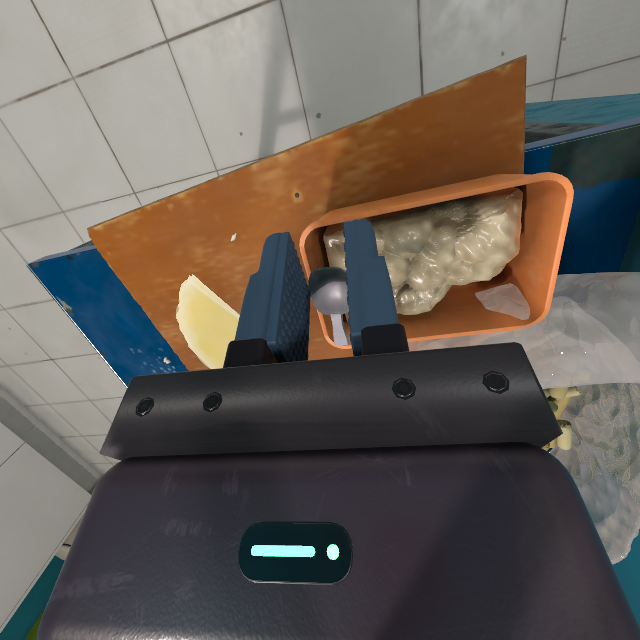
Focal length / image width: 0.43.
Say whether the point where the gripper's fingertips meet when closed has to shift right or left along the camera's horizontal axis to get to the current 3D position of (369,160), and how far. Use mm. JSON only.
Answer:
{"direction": "right", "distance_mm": 28}

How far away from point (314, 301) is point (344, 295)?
0.049 feet

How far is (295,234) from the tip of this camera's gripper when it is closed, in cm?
9.1

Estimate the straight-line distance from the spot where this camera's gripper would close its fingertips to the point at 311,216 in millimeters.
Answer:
87

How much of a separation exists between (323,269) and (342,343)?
0.151ft

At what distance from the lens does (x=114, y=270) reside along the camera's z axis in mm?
244

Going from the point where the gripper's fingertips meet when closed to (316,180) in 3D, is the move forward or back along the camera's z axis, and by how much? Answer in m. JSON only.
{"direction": "forward", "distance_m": 0.060}

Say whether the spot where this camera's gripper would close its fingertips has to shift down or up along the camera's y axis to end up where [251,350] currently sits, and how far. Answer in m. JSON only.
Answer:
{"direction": "down", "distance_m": 0.033}

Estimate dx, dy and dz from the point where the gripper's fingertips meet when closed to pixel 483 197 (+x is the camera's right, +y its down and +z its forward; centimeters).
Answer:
(8.2, -3.8, 2.5)

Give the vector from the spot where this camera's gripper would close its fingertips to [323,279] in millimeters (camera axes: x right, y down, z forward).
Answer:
(-1, 6, 11)

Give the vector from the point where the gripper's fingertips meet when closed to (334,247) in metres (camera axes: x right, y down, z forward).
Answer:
(0.006, -0.018, 0.048)

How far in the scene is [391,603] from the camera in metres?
0.043

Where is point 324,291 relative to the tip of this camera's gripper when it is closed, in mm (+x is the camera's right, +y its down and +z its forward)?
(0, 11, 15)

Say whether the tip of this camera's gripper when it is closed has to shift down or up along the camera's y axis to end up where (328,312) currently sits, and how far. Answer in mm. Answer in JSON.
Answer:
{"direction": "down", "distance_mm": 21}

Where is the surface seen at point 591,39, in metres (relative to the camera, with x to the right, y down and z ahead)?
(0.604, -0.624, 0.662)

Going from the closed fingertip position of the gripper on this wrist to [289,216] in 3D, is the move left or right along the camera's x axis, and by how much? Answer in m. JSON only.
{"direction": "left", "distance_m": 0.023}

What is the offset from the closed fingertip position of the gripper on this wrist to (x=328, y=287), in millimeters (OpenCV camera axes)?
(2, 9, 14)

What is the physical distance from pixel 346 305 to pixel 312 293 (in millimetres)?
18

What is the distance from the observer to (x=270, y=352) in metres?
0.087

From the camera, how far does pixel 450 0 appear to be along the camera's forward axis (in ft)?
2.141
